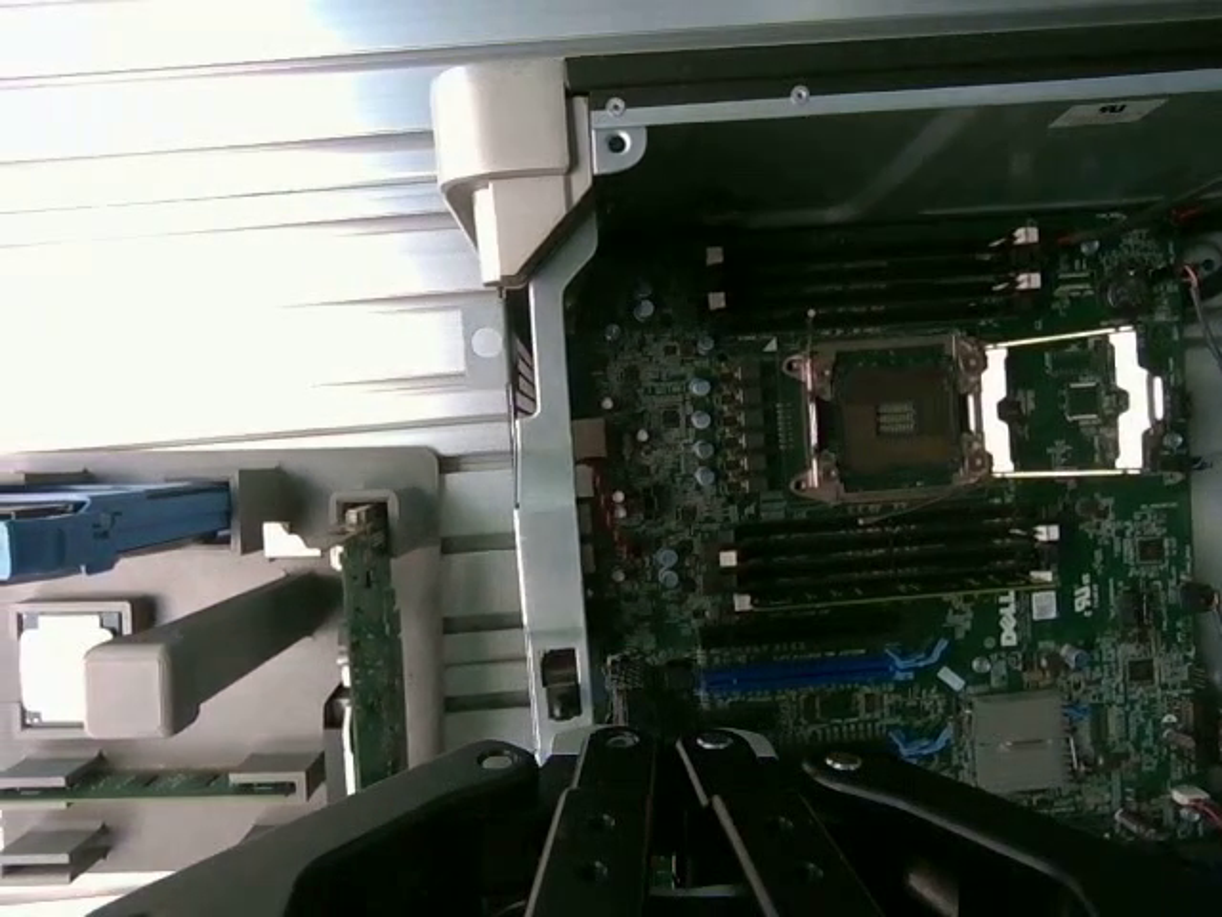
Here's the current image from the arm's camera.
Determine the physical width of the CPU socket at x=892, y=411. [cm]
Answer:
My estimate is 8.2 cm.
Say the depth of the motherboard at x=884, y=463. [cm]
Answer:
I'd estimate 35.1 cm.
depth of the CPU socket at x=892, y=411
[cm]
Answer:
About 35.1 cm from the camera.
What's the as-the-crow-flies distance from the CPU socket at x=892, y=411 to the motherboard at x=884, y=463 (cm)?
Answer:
Somewhere around 2.4 cm.
